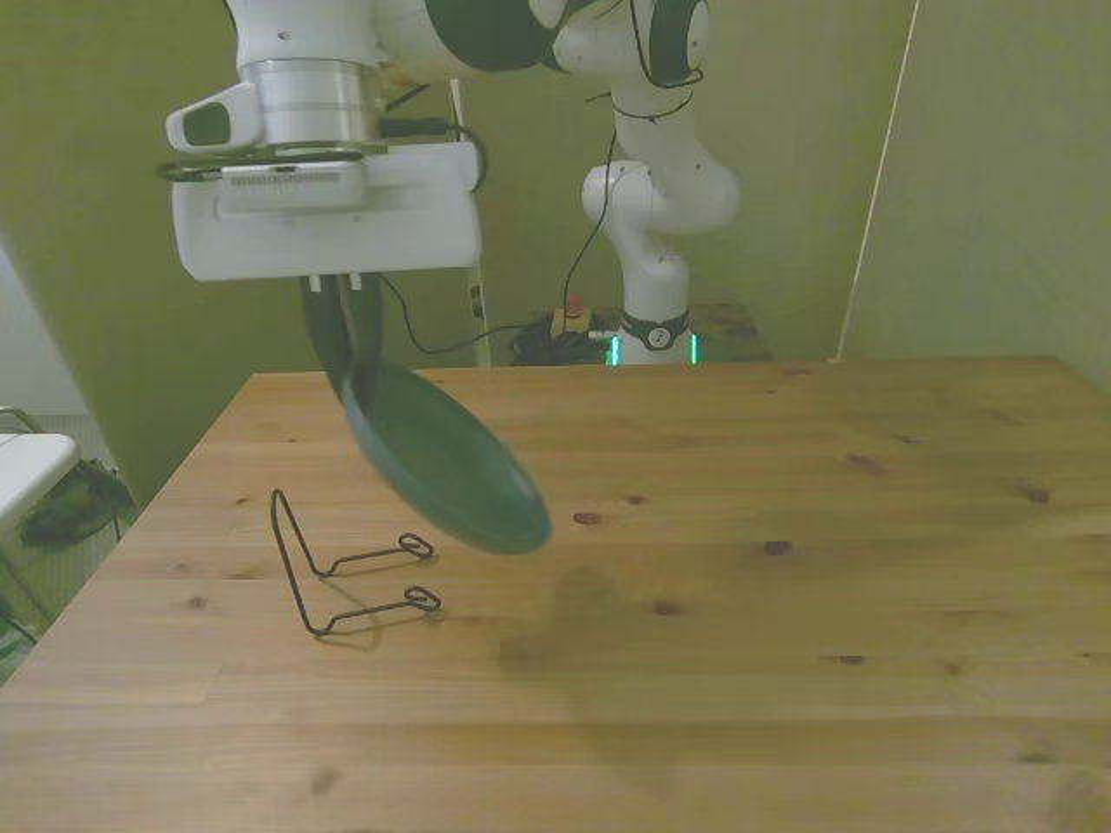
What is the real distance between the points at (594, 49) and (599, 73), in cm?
3.7
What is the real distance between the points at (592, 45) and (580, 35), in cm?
1.8
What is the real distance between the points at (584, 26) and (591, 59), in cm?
3.6
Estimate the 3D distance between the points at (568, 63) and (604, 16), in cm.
8.8
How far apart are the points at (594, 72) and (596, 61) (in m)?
0.02
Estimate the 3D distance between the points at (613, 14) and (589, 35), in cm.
3.8
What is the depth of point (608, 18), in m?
0.73
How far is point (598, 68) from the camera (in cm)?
79.2
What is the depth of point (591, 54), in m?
0.78
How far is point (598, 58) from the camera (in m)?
0.78
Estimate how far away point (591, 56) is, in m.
0.78
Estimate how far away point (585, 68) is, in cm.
80.1
